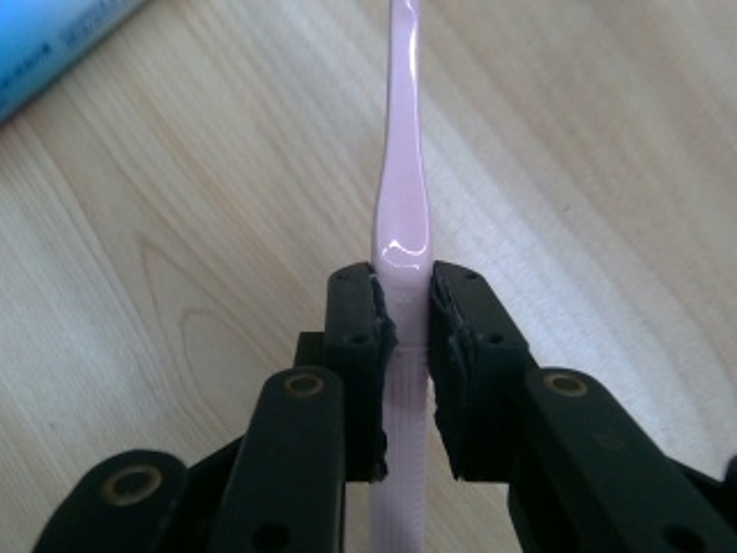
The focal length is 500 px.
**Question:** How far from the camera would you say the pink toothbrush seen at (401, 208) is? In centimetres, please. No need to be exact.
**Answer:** about 9cm

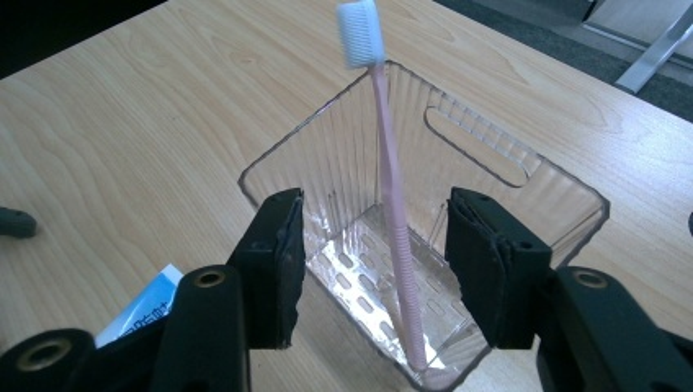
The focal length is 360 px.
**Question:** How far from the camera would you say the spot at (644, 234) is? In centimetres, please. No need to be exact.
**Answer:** about 24cm

